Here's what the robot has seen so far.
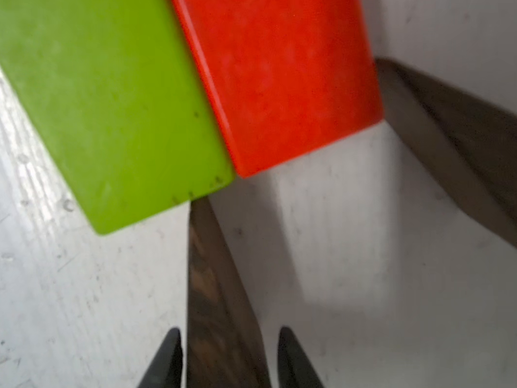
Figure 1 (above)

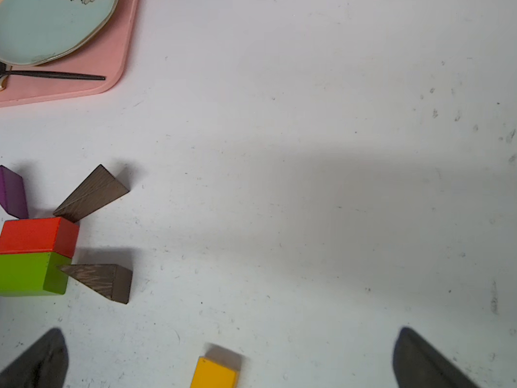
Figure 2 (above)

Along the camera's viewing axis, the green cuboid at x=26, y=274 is 0.277 m out.
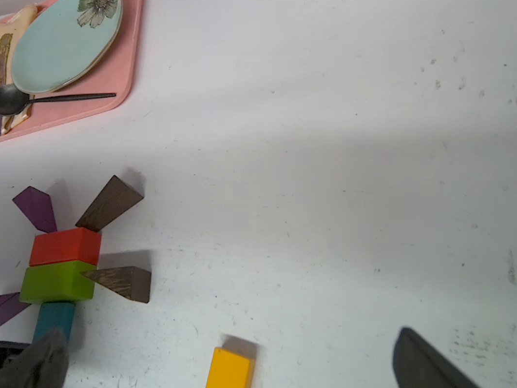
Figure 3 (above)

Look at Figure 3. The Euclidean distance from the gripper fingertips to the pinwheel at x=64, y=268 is 0.267 m.
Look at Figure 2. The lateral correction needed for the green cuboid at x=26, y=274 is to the left.
